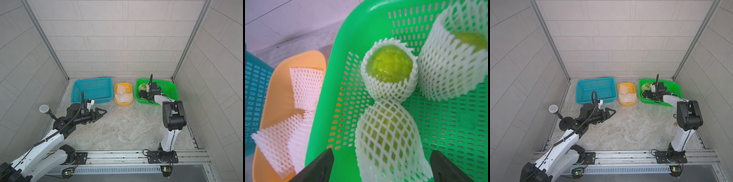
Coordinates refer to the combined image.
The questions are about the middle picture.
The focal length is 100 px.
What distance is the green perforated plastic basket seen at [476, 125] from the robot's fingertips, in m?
0.154 m
